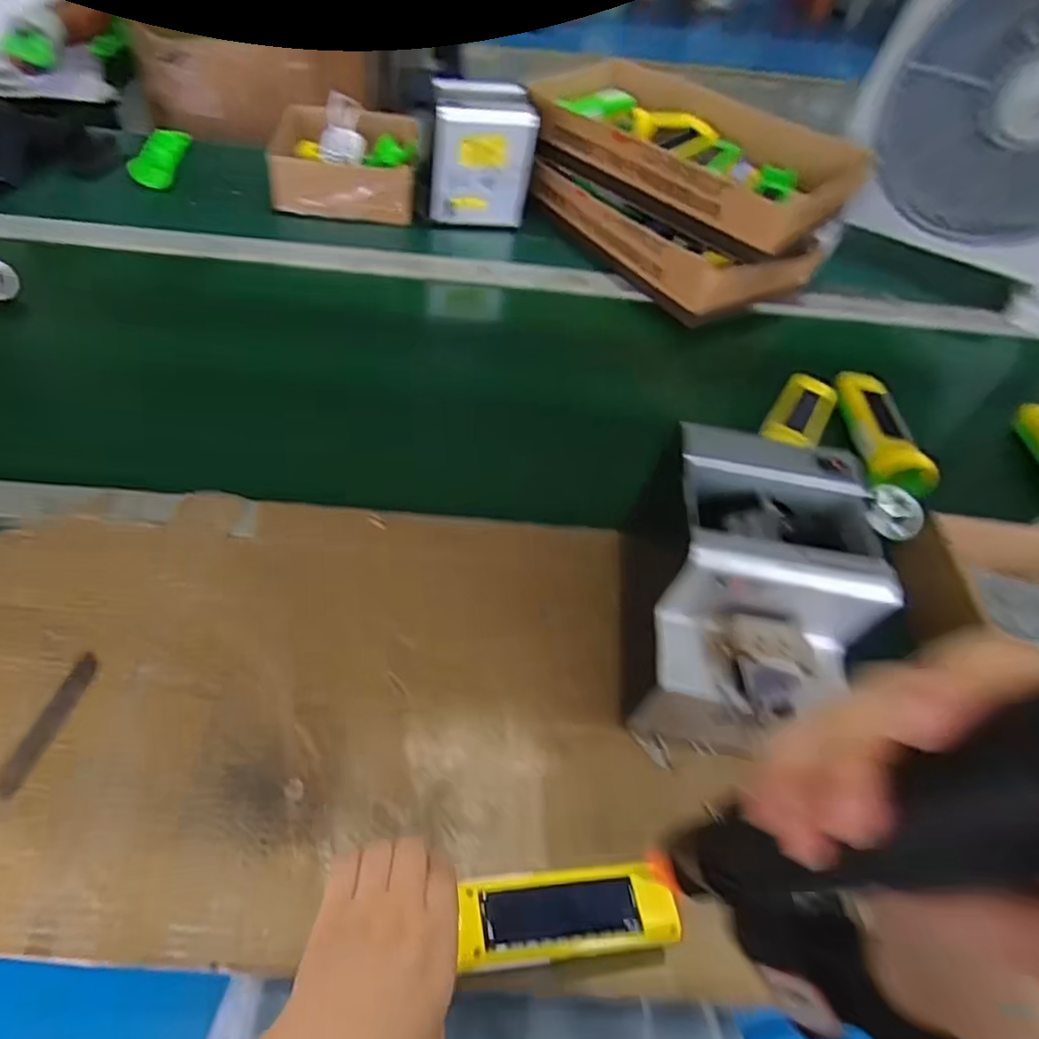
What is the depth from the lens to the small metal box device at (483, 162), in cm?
85.1
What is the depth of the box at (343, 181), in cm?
89.6
